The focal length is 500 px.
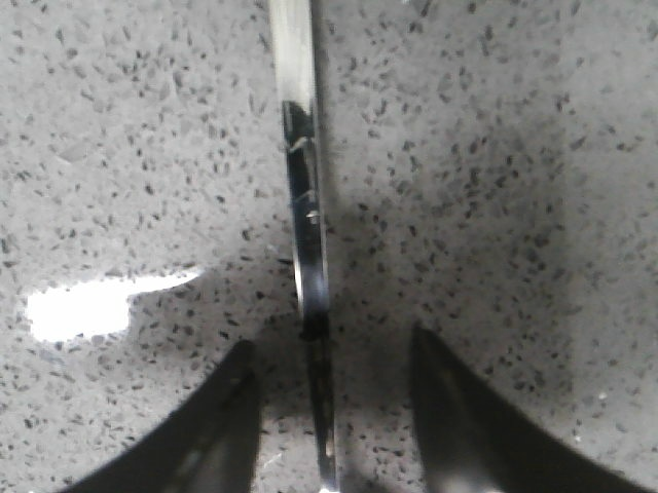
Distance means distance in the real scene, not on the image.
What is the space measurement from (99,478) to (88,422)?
70 mm

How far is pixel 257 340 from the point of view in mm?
124

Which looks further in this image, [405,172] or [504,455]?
[405,172]

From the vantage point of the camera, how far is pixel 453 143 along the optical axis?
116 millimetres

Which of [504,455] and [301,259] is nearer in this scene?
[504,455]

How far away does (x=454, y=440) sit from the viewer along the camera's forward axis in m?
0.080

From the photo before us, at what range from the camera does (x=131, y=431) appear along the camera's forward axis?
0.128 meters

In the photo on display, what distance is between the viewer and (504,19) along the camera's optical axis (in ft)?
0.366

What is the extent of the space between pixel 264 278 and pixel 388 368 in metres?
0.038

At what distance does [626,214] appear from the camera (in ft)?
0.393

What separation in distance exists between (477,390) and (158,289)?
0.076 meters

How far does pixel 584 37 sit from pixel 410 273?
6.5cm

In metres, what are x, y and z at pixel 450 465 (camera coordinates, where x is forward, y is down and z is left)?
(0.084, 0.038, -0.020)

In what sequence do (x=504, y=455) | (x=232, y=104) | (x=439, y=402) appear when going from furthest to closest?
(x=232, y=104) > (x=439, y=402) > (x=504, y=455)

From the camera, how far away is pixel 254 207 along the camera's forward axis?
11.8 centimetres

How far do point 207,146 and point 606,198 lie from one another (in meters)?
0.093

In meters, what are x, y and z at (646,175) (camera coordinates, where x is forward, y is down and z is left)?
(0.118, -0.014, -0.074)

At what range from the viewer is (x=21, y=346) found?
12.3 cm

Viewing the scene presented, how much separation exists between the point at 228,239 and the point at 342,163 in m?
0.032

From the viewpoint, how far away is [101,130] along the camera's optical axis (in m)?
0.115

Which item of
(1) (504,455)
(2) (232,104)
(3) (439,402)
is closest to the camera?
(1) (504,455)

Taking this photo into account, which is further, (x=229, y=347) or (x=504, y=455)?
(x=229, y=347)

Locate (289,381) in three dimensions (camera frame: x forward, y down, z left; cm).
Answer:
(12.6, 3.6, 0.9)
